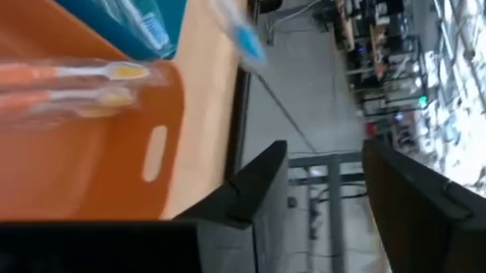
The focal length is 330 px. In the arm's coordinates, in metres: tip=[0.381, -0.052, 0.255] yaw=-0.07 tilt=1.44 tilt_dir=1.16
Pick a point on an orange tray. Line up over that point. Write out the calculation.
Orange tray: at (59, 171)
Going straight down, the gripper lands: left of the picture
Gap right in the picture ≈ 0.046 m
Gap up in the picture ≈ 0.076 m
Picture right, in the arm's axes = (cos(yaw), sin(yaw)) = (cos(-0.07), sin(-0.07)) = (0.998, -0.070)
Picture up, in the arm's axes = (-sin(yaw), cos(yaw)) = (0.070, 0.998)
Move = gap right × picture right + gap up × picture up = 0.046 × (0.998, -0.070) + 0.076 × (0.070, 0.998) = (0.051, 0.073) m
New position = tip + move = (0.381, -0.052) + (0.051, 0.073) = (0.432, 0.021) m
Distance to move = √(0.051² + 0.073²) = 0.089 m
Lined up before the move (within 0.02 m)? 0.089 ≥ 0.02, so no
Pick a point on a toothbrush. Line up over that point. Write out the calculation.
Toothbrush: at (152, 29)
Going straight down, the gripper lands: left of the picture
Gap right in the picture ≈ 0.006 m
Gap up in the picture ≈ 0.178 m
Picture right, in the arm's axes = (cos(yaw), sin(yaw)) = (cos(-0.07), sin(-0.07)) = (0.998, -0.070)
Picture up, in the arm's axes = (-sin(yaw), cos(yaw)) = (0.070, 0.998)
Move = gap right × picture right + gap up × picture up = 0.006 × (0.998, -0.070) + 0.178 × (0.070, 0.998) = (0.018, 0.177) m
New position = tip + move = (0.381, -0.052) + (0.018, 0.177) = (0.399, 0.125) m
Distance to move = √(0.018² + 0.177²) = 0.178 m
Lined up before the move (within 0.02 m)? 0.178 ≥ 0.02, so no
